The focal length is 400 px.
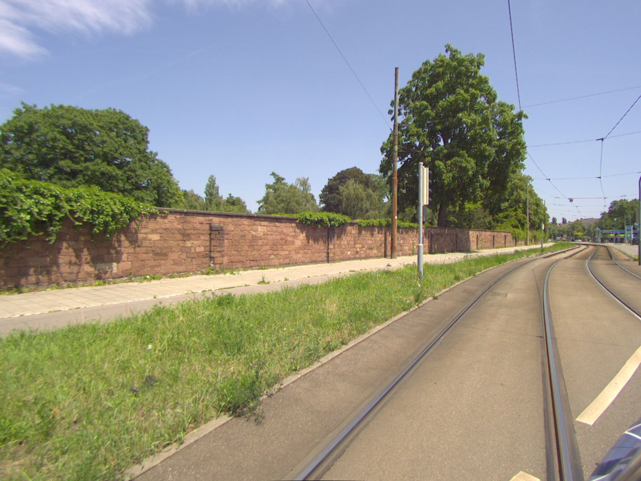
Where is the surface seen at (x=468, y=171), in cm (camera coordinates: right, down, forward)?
(1031, -461, 2766)

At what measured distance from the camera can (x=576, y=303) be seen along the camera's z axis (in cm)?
895

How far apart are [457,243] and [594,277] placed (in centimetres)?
2027

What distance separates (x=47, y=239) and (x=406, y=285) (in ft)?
28.4

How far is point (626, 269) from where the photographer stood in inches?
723

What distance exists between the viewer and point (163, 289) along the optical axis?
32.9ft

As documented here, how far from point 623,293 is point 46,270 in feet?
47.6

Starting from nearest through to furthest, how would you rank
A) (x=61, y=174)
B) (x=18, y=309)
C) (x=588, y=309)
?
(x=18, y=309)
(x=588, y=309)
(x=61, y=174)

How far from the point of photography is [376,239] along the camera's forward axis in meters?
22.6

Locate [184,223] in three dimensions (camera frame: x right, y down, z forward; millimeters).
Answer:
(-4222, -516, 12291)

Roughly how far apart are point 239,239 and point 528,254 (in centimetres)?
2532

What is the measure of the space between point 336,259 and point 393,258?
4694 millimetres

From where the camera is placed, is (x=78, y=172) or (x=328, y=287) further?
(x=78, y=172)

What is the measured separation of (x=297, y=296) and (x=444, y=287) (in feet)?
15.7

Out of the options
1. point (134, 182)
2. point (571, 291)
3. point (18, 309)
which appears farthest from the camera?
point (134, 182)

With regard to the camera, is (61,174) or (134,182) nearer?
(61,174)

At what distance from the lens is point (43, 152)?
42.8 metres

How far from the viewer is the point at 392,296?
8.43 meters

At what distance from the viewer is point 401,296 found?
900cm

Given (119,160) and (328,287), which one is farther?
(119,160)

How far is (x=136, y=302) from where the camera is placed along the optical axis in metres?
8.21

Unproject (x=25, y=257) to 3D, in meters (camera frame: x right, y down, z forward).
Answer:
(-6.68, 0.37, 8.95)

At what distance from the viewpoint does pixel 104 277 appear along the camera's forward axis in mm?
10333
